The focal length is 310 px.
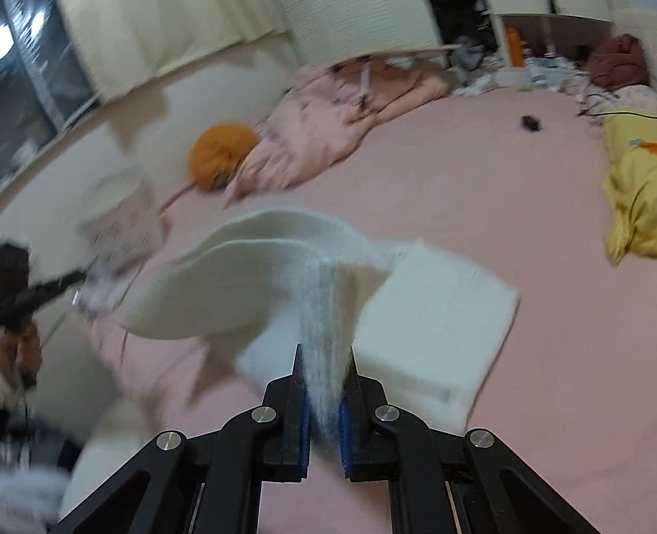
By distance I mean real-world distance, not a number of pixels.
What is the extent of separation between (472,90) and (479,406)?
1.428 m

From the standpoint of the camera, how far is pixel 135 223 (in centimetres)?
84.9

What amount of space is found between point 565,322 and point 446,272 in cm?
20.0

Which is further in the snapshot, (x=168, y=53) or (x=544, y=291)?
(x=168, y=53)

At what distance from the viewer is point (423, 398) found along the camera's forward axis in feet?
1.034

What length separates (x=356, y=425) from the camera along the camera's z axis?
0.250 feet

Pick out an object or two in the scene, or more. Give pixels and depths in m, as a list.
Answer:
- sweater (427, 311): 0.403 m

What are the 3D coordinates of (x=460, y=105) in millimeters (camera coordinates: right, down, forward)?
(565, -691, 1083)

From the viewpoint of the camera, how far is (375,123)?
1.142 meters

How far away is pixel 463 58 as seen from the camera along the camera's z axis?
1214 millimetres

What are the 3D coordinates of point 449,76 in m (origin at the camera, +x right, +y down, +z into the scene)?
(0.621, -0.972, 1.246)

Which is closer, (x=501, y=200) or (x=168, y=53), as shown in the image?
(x=501, y=200)

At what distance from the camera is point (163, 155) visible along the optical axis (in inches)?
46.93

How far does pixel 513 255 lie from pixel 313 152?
66.7 cm

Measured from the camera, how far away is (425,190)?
26.02 inches

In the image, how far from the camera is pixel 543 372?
282 millimetres

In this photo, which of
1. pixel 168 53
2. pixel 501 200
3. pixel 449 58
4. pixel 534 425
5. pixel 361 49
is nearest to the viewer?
pixel 534 425

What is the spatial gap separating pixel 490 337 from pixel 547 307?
0.110m
